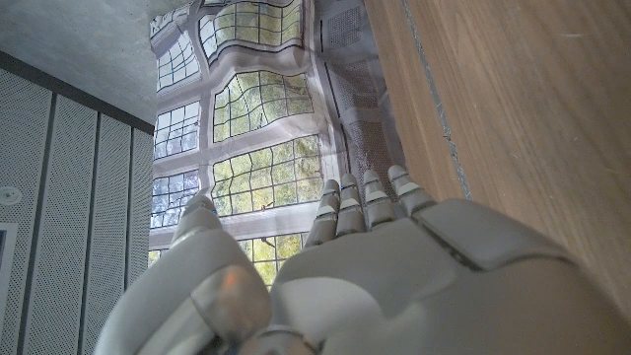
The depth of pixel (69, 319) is 102.6 centimeters.
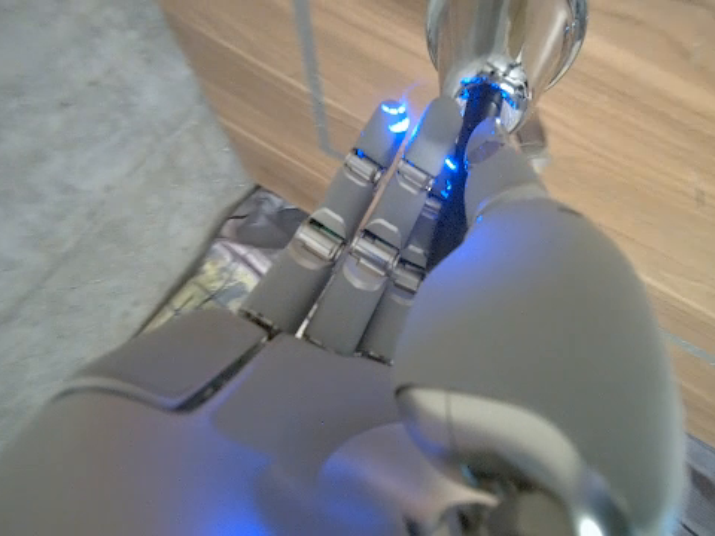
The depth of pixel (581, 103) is 23.2 centimeters.
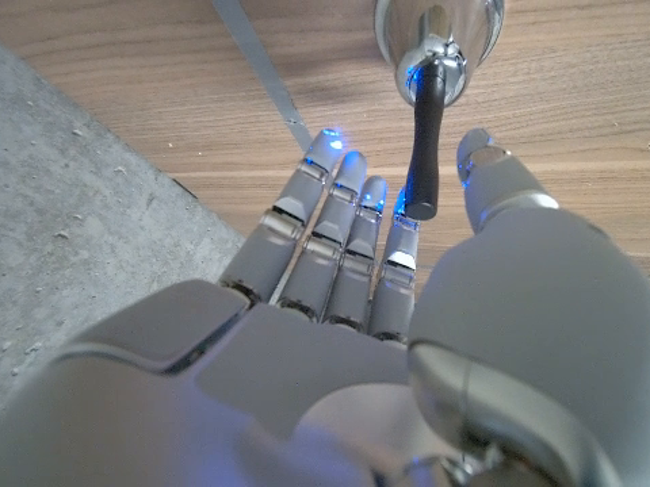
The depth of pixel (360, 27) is 19.8 centimeters.
